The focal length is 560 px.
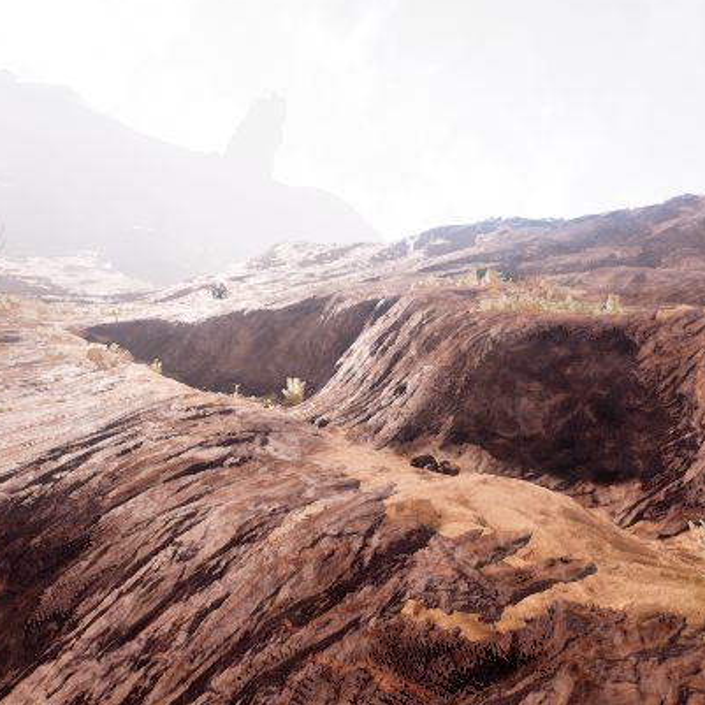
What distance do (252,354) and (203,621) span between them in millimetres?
12295

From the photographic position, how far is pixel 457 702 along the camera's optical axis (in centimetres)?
224

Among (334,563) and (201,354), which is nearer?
(334,563)

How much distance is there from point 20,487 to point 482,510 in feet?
12.8

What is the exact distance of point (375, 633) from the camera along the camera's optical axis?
253 centimetres

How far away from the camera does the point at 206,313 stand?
16792 millimetres

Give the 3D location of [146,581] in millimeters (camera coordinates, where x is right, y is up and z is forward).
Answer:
(-1225, -1355, 3394)

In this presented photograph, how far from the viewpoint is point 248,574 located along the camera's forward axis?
10.0ft

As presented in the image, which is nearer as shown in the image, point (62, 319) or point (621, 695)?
point (621, 695)

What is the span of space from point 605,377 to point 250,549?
6.21 meters

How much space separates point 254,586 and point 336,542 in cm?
48

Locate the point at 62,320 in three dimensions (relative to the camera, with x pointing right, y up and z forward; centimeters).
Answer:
(-872, 96, 1674)

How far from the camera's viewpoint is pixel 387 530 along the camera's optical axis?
3137 mm

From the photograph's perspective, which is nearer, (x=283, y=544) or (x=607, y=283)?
(x=283, y=544)

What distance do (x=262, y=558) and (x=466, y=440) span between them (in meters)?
4.93

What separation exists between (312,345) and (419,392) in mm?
5810

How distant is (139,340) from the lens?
16.6 metres

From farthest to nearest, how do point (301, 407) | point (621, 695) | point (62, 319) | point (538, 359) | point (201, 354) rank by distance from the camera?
point (62, 319)
point (201, 354)
point (301, 407)
point (538, 359)
point (621, 695)

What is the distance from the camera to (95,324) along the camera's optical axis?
16.7m

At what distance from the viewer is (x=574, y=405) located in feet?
25.3

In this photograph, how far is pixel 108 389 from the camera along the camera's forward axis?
11.2 meters

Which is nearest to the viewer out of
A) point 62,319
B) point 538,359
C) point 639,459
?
point 639,459

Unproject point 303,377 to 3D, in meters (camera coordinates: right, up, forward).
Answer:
(-1.19, -0.58, 13.58)
